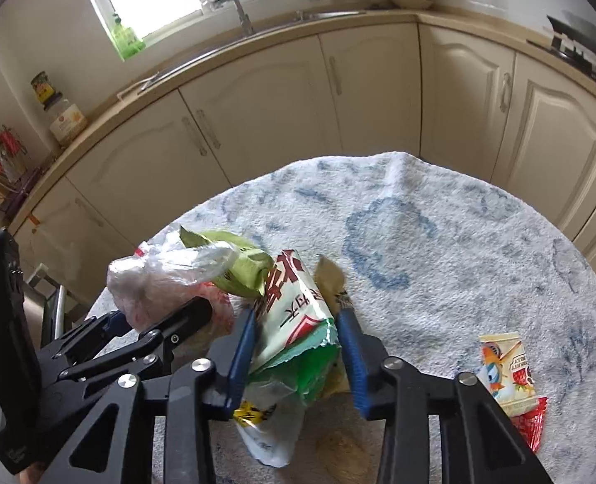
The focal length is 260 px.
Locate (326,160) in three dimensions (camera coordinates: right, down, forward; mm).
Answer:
(27, -80, 239)

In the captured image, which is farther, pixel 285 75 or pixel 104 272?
pixel 104 272

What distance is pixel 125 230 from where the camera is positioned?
2.384 ft

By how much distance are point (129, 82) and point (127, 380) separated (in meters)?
1.228

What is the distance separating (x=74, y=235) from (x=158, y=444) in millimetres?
862

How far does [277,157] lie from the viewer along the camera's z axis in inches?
31.59

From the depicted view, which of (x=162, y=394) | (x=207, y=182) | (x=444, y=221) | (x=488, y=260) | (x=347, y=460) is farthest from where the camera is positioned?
(x=207, y=182)

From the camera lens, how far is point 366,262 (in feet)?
0.545

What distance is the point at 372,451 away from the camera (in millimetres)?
97

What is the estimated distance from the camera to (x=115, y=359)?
0.309 ft

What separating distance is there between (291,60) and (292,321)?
28.49 inches

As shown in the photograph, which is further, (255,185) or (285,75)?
(285,75)

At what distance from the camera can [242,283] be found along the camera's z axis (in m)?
0.136

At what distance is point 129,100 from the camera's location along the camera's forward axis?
21.14 inches

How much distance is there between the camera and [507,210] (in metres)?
0.157

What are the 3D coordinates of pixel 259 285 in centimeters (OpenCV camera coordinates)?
(-2.1, 2.3, 13.6)

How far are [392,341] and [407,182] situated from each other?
0.128 metres

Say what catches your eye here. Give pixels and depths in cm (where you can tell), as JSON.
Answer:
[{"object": "small cartoon-printed sachet", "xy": [504, 371]}, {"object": "white-and-blue fleecy cloth", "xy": [445, 247], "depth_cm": 15.6}, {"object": "red foil wrapper", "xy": [527, 429]}, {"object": "crumpled lime-green bag", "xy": [238, 263], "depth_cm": 14.0}, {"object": "white-and-green printed snack wrapper", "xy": [295, 329], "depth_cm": 9.9}]
